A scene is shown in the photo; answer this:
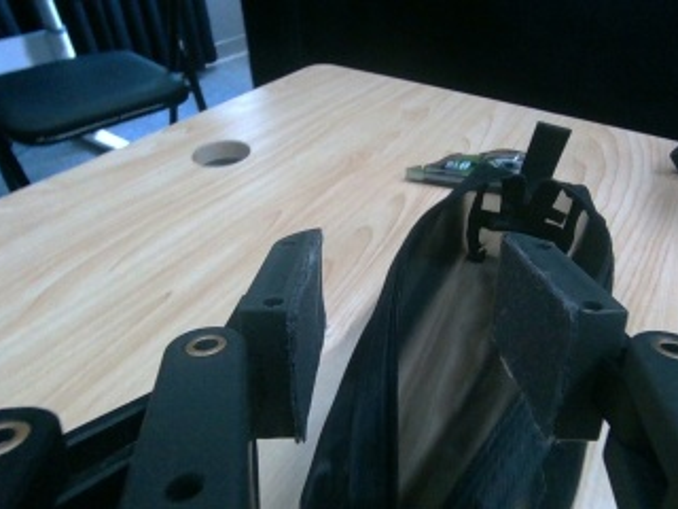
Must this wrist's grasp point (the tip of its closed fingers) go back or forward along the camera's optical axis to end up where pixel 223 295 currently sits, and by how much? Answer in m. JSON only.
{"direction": "forward", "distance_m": 0.158}

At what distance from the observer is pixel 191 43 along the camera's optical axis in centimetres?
223.4

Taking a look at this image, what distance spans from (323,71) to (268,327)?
0.551 m

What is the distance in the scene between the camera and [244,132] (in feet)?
1.450

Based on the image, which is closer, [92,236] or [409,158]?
[92,236]

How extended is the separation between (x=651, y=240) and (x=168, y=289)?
0.311 meters

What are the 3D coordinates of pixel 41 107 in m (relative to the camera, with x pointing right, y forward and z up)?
(-0.603, 0.970, 0.299)

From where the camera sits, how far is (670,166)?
0.369m

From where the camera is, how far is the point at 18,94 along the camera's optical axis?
102.8cm

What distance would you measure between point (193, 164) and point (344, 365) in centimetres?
24.7

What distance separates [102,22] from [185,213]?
1.946 meters

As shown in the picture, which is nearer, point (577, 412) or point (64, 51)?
point (577, 412)

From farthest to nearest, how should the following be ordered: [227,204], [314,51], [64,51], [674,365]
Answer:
[64,51]
[314,51]
[227,204]
[674,365]

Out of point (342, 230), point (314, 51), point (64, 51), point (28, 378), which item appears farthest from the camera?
point (64, 51)

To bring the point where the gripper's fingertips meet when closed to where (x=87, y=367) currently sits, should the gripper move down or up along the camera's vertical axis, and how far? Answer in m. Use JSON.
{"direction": "down", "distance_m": 0.049}

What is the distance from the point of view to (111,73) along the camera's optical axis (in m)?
1.123

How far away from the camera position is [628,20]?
66.1 cm

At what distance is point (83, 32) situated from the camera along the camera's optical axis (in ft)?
5.947

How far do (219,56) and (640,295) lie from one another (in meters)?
2.594

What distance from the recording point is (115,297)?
0.273 metres

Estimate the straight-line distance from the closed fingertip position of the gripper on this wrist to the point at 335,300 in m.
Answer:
0.153

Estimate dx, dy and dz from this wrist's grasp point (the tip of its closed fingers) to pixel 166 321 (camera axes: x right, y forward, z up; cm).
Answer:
(-11.1, 14.4, -2.9)

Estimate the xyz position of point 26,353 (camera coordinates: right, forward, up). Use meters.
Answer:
(-0.159, 0.244, -0.050)

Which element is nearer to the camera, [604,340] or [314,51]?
[604,340]

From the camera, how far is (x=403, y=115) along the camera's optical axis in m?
0.460

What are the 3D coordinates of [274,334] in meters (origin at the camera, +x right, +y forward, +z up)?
(-0.010, 0.076, -0.013)
